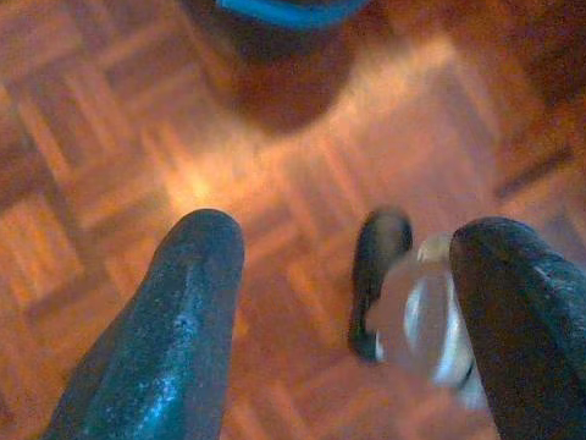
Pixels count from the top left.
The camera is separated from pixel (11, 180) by 67 cm.
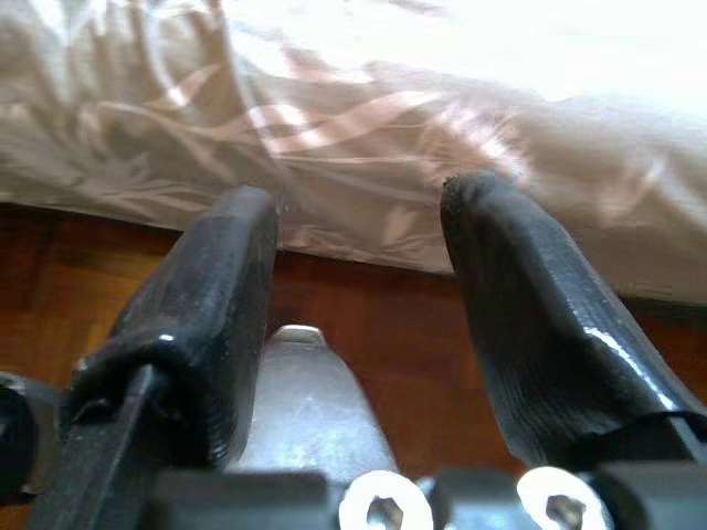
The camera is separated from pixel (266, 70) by 31 cm.
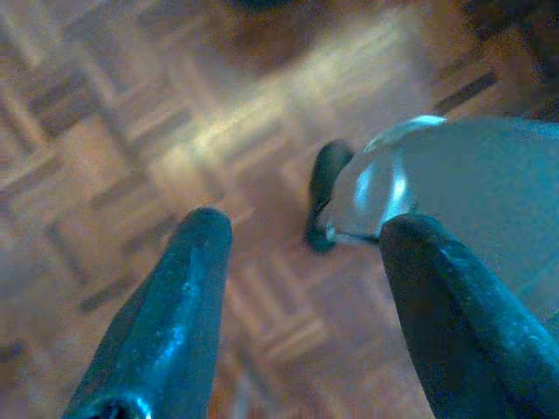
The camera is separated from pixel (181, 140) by 63 cm.
